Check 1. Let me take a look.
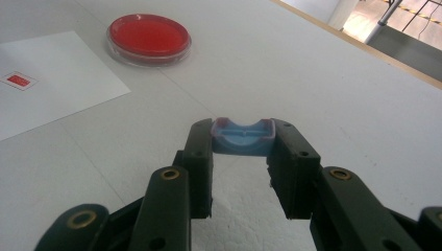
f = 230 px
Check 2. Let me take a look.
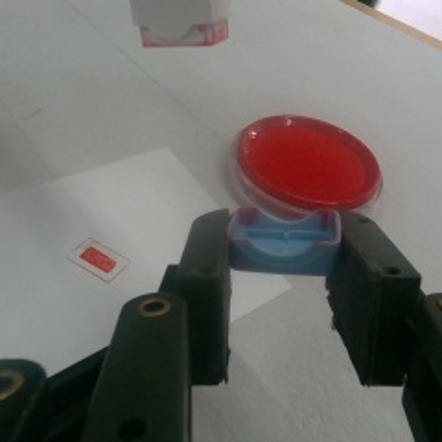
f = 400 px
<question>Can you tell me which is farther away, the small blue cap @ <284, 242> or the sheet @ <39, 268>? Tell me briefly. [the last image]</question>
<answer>My answer is the sheet.</answer>
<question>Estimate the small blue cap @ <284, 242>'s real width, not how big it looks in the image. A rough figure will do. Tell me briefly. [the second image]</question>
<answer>11 millimeters or so.</answer>
